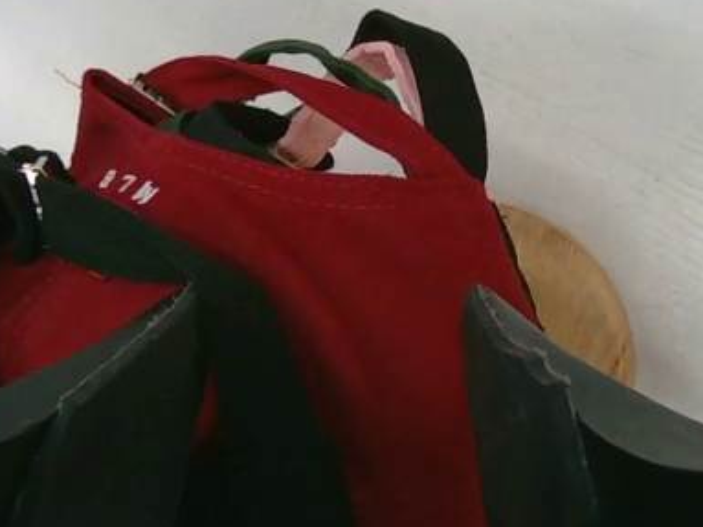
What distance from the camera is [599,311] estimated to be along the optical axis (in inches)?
13.23

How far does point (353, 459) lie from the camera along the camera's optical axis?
158 mm

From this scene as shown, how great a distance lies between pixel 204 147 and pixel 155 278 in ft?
0.113

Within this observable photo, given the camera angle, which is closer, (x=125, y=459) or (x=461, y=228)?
(x=125, y=459)

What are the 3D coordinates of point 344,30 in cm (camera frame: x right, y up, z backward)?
(-0.4, 14.3, -43.3)

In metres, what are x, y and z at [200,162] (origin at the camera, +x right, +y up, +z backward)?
(-0.035, 0.023, -0.165)

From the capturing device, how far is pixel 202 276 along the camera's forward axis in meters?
0.153

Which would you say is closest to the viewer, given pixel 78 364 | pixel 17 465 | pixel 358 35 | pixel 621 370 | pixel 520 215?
pixel 17 465

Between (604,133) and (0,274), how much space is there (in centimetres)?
27.6

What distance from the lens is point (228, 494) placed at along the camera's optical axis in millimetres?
150

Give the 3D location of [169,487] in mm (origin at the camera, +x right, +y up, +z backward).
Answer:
(-31, -38, -123)

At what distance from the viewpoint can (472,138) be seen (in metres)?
0.199

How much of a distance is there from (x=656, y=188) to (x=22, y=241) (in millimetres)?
273

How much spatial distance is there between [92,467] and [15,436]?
0.059ft

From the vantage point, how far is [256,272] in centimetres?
15.7

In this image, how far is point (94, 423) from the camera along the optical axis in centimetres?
8.9

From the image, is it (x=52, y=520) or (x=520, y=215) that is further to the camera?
(x=520, y=215)

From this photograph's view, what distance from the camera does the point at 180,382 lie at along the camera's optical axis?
12.8cm

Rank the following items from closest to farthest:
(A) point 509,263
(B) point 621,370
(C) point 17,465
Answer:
(C) point 17,465 < (A) point 509,263 < (B) point 621,370

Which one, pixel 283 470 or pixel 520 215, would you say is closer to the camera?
pixel 283 470

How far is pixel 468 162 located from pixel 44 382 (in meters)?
0.133

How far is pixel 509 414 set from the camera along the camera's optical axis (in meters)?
0.106

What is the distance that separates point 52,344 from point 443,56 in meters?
0.126
